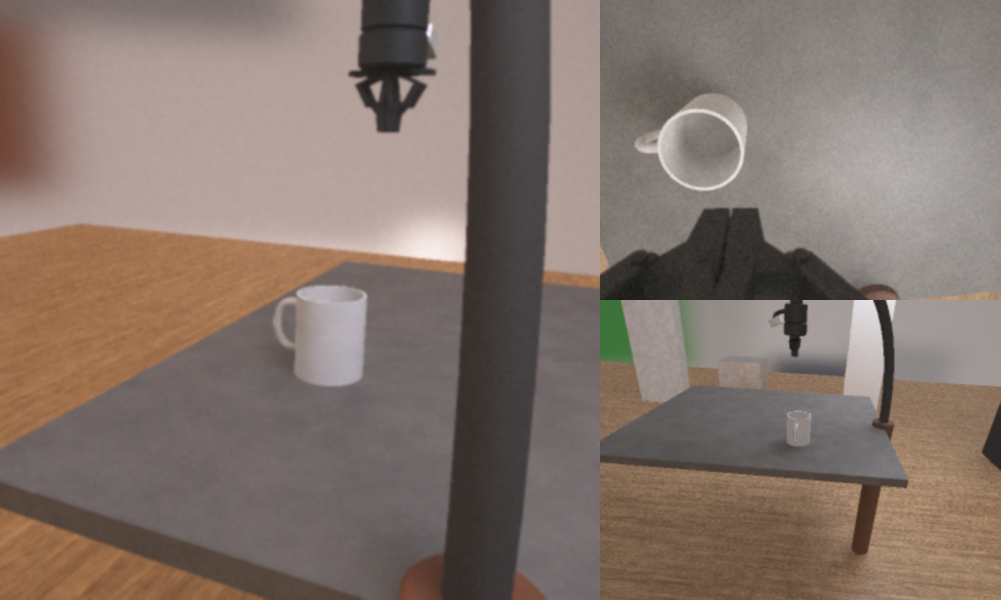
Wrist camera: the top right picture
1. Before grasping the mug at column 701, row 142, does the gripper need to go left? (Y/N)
Y
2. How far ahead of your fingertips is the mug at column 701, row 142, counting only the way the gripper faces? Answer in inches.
I'd say 11 inches.
